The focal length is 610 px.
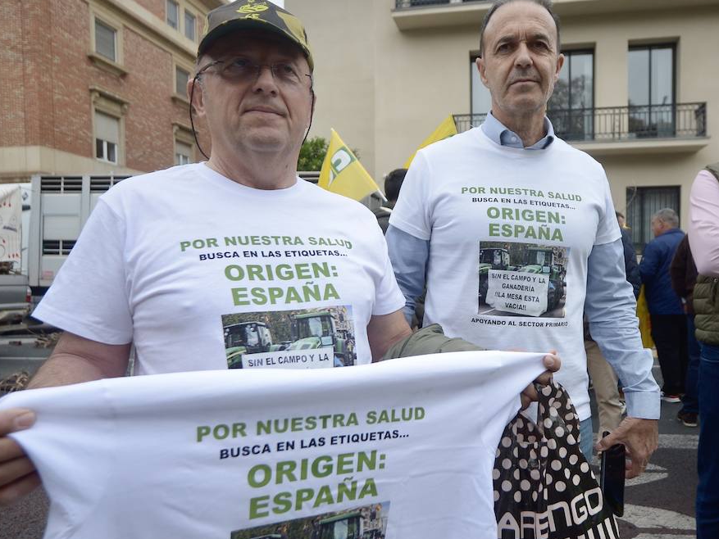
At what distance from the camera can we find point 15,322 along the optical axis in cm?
1010

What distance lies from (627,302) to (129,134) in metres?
25.7

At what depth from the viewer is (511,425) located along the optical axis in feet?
4.97

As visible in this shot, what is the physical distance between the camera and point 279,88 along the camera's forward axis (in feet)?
5.07

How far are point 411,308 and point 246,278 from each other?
78 cm

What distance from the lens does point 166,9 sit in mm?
27684

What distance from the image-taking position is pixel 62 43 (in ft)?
71.1

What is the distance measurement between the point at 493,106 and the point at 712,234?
979mm

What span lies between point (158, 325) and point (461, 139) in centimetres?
113

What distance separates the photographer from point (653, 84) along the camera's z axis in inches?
641

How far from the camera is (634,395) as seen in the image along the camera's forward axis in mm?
1922

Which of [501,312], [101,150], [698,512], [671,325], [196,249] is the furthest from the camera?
[101,150]

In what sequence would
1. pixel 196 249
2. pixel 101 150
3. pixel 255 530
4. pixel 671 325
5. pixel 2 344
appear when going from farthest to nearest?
1. pixel 101 150
2. pixel 2 344
3. pixel 671 325
4. pixel 196 249
5. pixel 255 530

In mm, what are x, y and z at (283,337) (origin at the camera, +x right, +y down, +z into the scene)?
(-161, 149, 1369)

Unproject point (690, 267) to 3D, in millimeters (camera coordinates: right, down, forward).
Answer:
(2894, -17, 5059)

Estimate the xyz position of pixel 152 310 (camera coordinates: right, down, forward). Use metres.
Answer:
(-0.43, 0.09, 1.36)

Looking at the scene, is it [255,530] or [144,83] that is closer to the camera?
[255,530]

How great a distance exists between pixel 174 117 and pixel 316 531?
1144 inches

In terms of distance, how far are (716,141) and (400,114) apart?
8.73m

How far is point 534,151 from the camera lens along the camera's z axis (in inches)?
77.3

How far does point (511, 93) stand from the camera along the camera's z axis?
1.89m

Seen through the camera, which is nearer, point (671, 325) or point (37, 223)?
point (671, 325)

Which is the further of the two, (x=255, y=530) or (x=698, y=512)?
(x=698, y=512)
